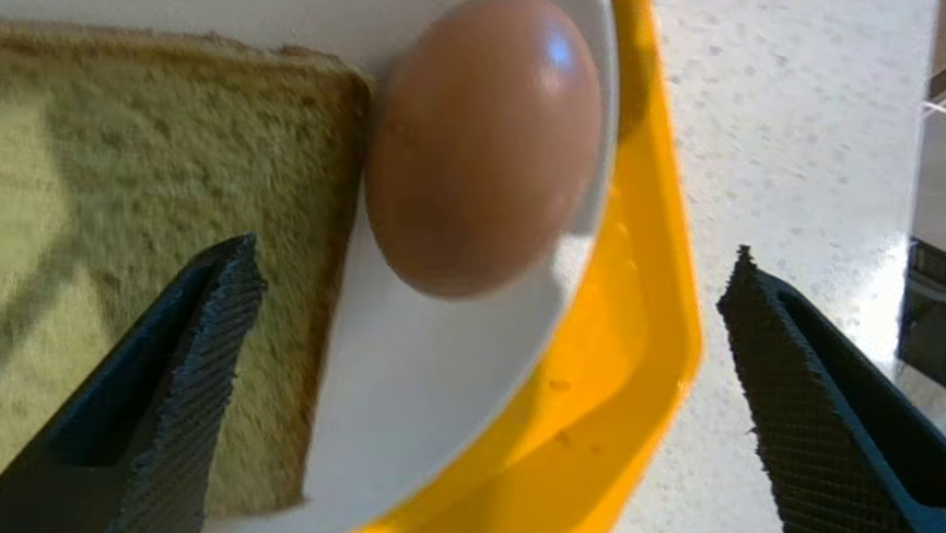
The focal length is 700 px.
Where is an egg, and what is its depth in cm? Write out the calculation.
Position in the image: (483, 139)
Endpoints: (372, 132), (598, 158)
Size in the image = sqrt((598 - 372)^2 + (158 - 132)^2) = 227 px
Physical size ≈ 4.2 cm
Distance from the camera = focal length * physical size / size in the image = 700 * 4.2 / 227 = 13.0 cm
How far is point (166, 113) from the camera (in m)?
0.111
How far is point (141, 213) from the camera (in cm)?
11.8
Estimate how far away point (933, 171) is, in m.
1.445
